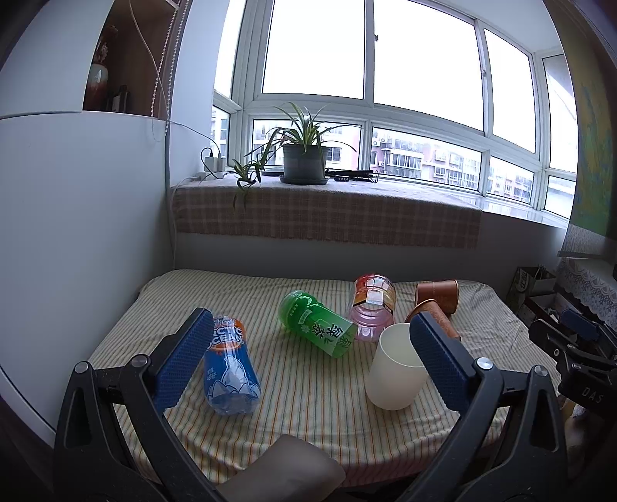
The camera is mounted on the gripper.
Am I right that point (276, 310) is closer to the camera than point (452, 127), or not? Yes
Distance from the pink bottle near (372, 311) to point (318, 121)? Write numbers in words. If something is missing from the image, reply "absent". One hundred seventeen centimetres
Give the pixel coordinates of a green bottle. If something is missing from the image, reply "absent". (316, 328)
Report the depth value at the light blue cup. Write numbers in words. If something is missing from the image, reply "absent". absent
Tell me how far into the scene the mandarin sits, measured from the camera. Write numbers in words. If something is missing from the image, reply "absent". absent
